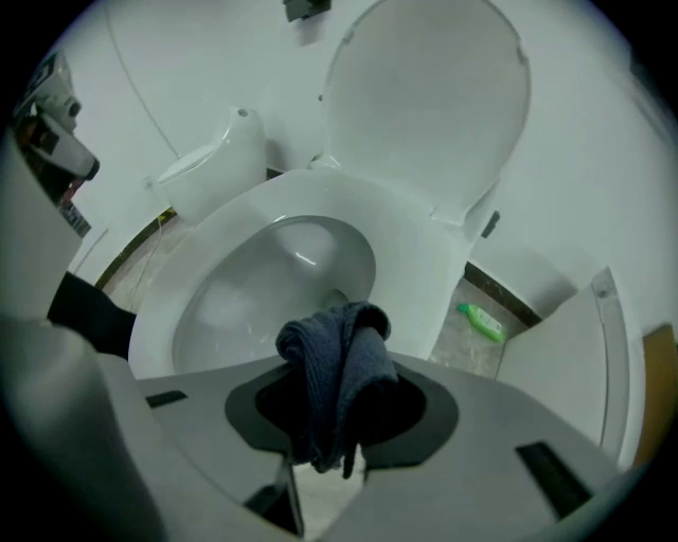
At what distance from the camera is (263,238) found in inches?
10.13

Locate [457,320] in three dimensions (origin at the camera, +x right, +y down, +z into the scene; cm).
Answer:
(46.1, 19.1, 54.7)

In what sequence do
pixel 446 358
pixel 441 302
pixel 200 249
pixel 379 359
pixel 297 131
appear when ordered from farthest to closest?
1. pixel 297 131
2. pixel 446 358
3. pixel 200 249
4. pixel 441 302
5. pixel 379 359

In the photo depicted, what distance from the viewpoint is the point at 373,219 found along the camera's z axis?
232mm

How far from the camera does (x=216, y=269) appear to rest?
21.3cm

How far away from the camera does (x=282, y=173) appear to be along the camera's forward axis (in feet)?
3.466

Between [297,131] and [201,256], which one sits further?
[297,131]

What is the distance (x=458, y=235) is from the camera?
0.699 ft

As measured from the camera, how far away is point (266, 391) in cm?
5.9

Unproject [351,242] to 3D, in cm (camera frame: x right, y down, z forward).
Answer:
(1.6, -5.0, 26.9)

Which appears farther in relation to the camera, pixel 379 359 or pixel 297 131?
pixel 297 131

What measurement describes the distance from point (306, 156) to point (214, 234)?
0.870 metres

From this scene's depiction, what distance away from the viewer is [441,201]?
8.99 inches

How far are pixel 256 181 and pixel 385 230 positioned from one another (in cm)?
94.7

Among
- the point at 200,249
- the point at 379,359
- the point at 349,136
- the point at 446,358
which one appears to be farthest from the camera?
the point at 446,358

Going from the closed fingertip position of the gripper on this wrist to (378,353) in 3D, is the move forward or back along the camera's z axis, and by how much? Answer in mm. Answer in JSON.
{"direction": "back", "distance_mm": 29}

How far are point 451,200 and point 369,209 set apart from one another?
13.7cm

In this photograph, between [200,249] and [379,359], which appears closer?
[379,359]

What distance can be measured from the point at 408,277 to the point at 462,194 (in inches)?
6.76

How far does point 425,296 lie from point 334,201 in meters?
0.204

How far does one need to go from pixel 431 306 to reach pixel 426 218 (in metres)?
0.134

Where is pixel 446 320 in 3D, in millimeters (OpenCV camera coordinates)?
(411, 188, 551)

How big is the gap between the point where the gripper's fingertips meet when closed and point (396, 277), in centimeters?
11.2

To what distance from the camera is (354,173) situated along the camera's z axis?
29.7cm

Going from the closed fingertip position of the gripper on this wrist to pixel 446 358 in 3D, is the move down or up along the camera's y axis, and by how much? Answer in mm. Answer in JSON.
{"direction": "down", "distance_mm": 253}

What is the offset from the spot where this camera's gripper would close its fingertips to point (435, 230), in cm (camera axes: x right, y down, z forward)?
(13.5, -11.1, 9.0)

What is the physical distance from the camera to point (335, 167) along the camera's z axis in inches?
11.95
